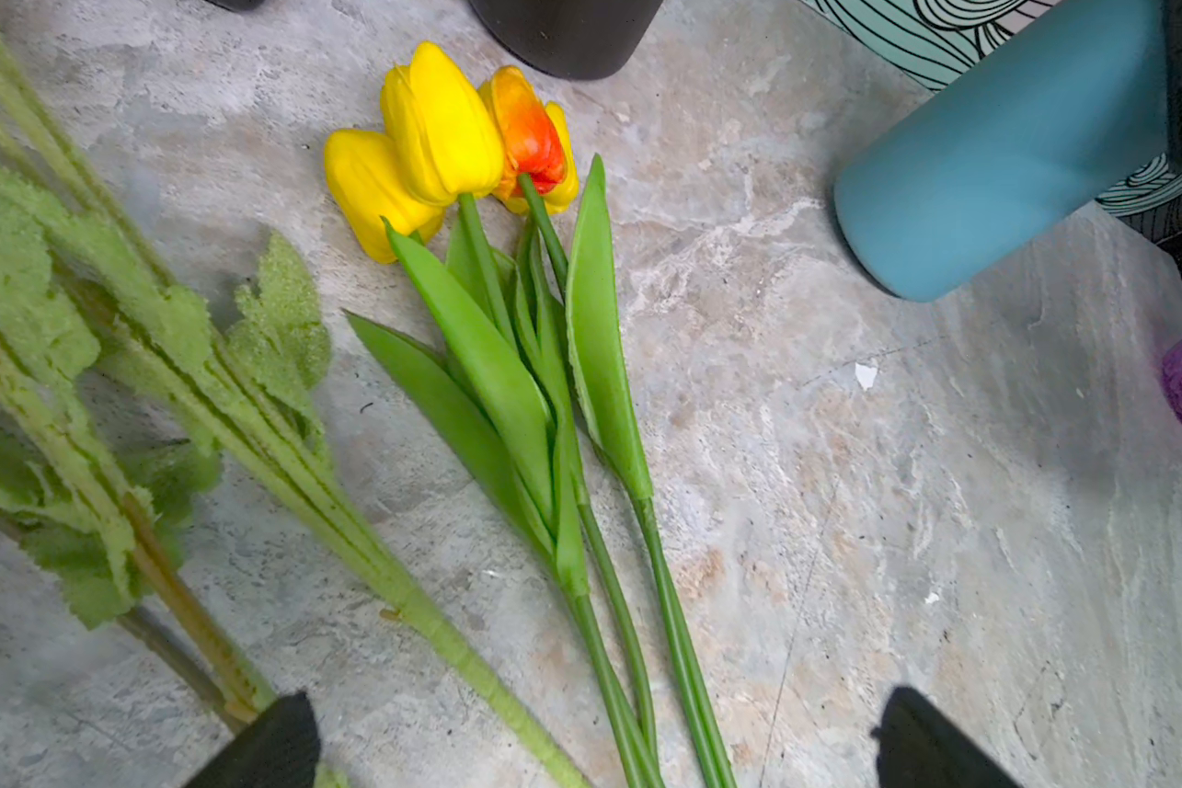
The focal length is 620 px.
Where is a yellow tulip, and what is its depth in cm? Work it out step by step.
Location: (433, 108)
Endpoints: (390, 138), (486, 108)
Size in the image = √((486 − 390)² + (138 − 108)²) = 101 px
Real size ≈ 3.3 cm
Distance from the camera = focal length × real size / size in the image = 620 × 3.3 / 101 = 20.3 cm
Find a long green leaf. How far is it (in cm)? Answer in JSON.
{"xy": [592, 304], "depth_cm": 23.0}
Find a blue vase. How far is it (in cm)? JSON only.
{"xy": [1046, 124], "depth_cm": 29.6}
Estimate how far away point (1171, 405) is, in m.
0.558
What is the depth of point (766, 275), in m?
0.347
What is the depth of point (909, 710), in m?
0.086
